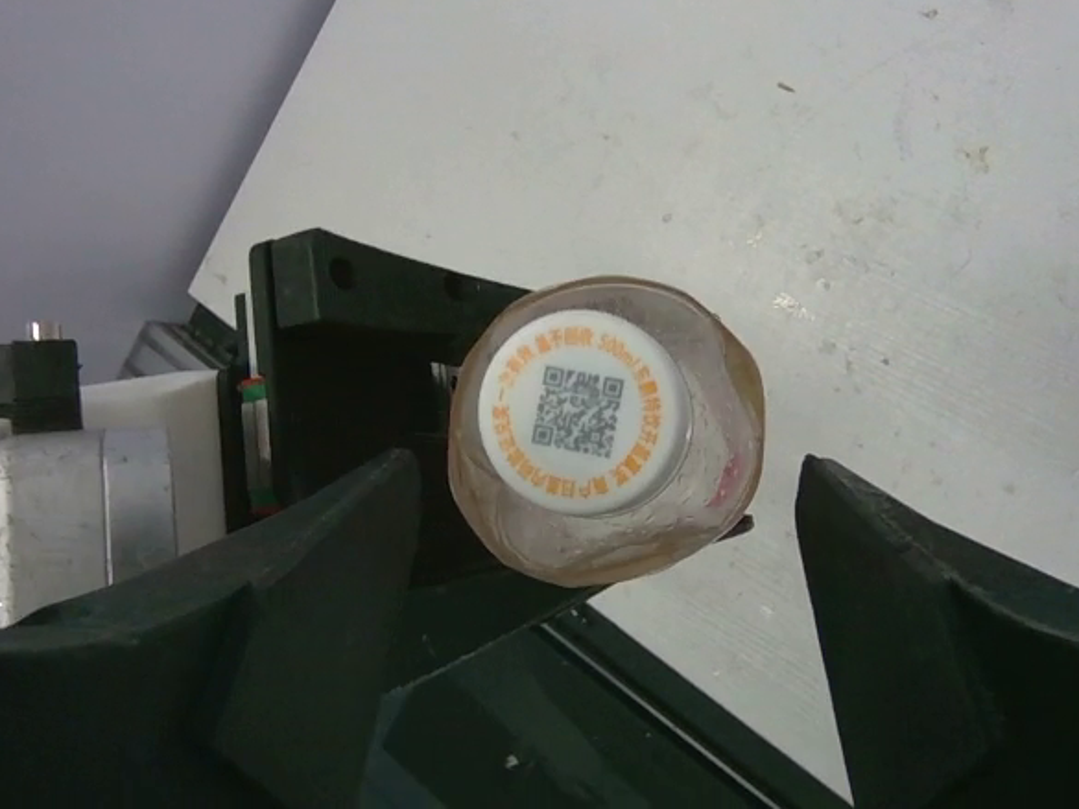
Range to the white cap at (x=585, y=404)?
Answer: about 4.5 inches
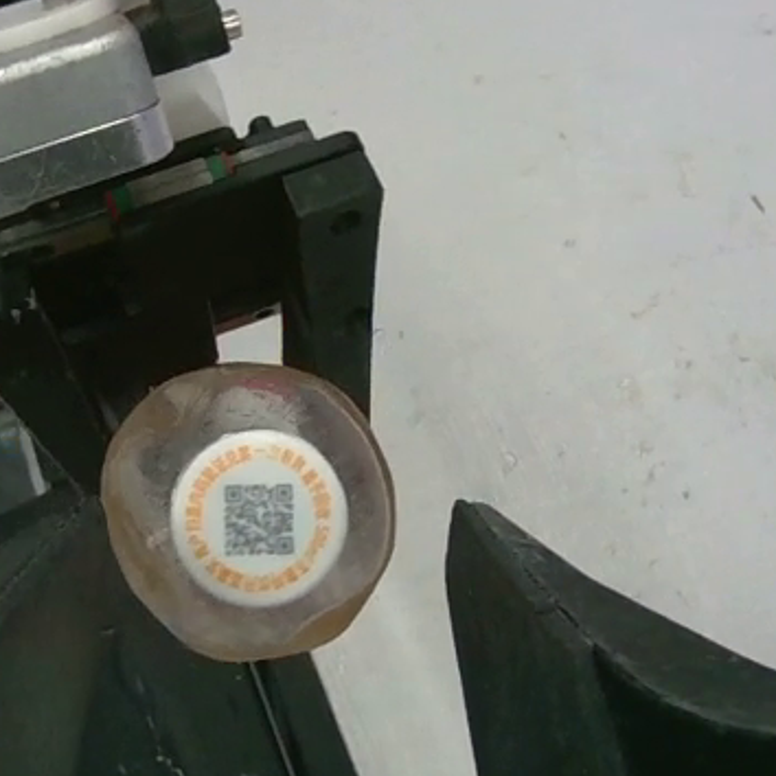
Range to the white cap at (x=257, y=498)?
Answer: about 6.0 inches
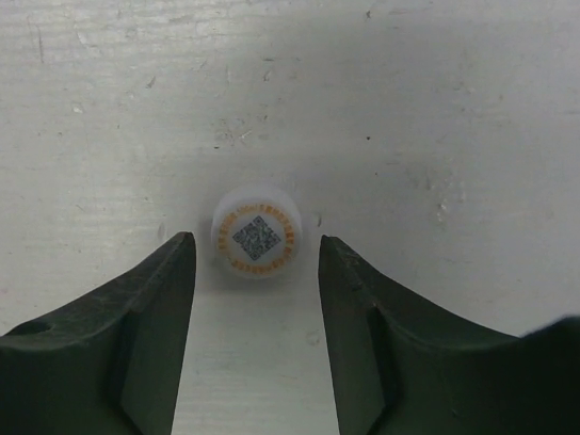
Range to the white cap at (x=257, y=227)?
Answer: about 5.9 inches
